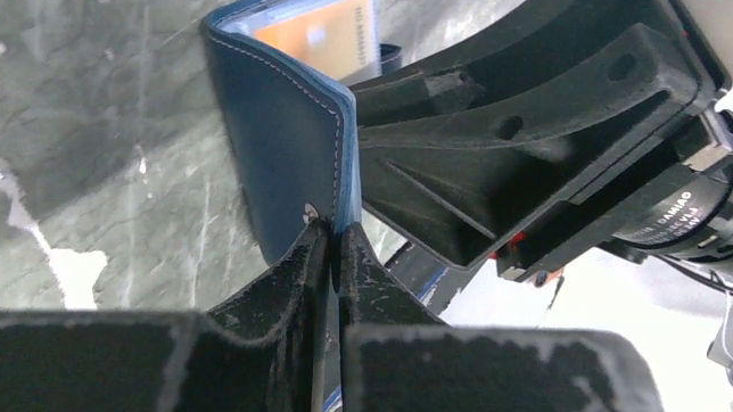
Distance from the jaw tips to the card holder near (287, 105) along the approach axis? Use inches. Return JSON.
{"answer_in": 0.9}
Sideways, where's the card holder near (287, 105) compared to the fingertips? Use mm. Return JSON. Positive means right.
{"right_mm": -15}
